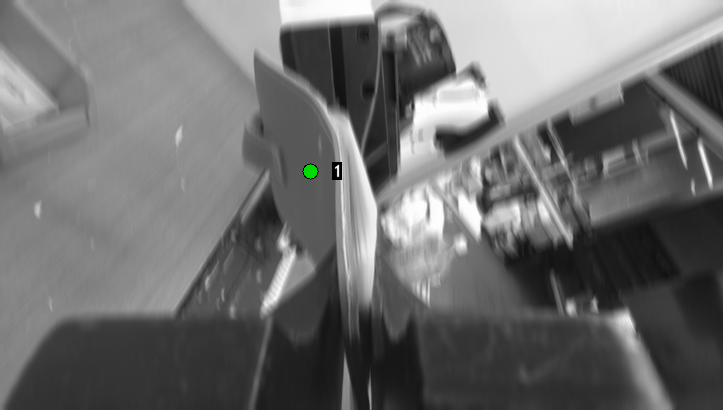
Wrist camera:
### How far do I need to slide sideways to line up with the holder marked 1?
18mm to the left

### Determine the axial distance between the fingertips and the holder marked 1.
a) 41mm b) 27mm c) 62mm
b

